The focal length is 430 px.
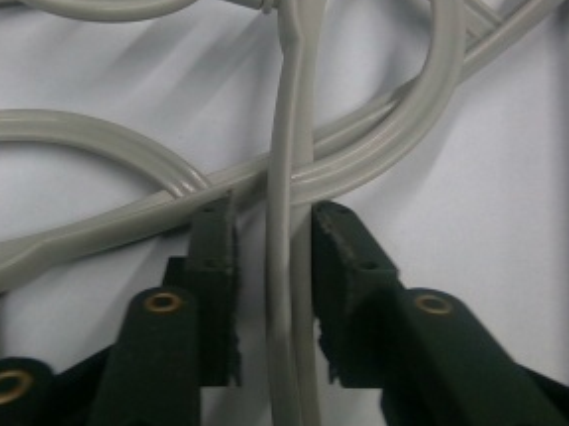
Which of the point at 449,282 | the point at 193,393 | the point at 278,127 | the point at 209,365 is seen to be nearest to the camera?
the point at 193,393

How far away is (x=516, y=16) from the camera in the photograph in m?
0.139

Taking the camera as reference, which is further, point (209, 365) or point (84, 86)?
point (84, 86)

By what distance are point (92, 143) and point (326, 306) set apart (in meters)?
0.083

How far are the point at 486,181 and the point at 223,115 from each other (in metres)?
0.082

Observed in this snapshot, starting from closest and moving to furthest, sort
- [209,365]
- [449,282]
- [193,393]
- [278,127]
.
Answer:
[193,393]
[209,365]
[278,127]
[449,282]

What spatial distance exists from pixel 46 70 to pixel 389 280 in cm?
12.6

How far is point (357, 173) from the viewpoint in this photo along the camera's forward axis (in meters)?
0.099

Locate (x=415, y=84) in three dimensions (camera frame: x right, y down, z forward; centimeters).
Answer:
(3.1, -3.1, 10.8)

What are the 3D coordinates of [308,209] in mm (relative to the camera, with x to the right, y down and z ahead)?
(5, -1, 95)

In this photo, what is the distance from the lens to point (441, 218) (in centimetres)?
12.9

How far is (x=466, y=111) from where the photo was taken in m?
0.146

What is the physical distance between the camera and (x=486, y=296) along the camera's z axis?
0.400 ft

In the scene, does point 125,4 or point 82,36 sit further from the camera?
point 82,36

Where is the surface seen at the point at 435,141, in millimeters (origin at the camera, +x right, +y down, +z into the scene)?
(46, -22, 140)

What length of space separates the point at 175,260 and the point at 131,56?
8.7 centimetres

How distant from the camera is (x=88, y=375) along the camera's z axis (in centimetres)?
6.1

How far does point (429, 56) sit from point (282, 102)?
0.135 feet

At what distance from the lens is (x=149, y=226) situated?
11.2 centimetres

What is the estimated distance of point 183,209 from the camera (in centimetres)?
10.4

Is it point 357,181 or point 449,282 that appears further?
point 449,282

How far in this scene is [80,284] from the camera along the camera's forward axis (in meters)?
0.108

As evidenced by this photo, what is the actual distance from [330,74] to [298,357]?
96 millimetres
